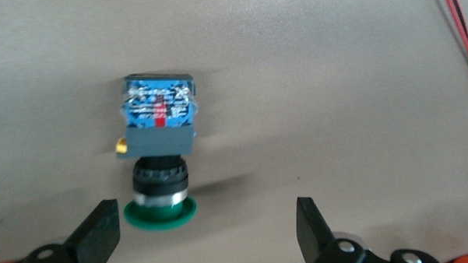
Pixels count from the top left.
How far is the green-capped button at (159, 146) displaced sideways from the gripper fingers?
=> left by 2.4cm
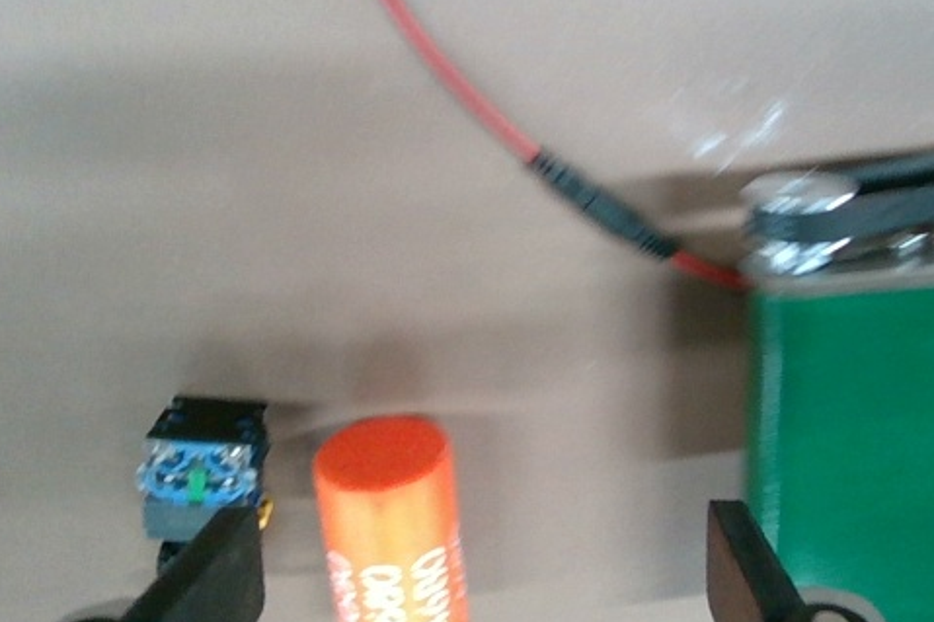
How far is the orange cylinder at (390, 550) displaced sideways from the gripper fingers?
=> left by 3.8cm
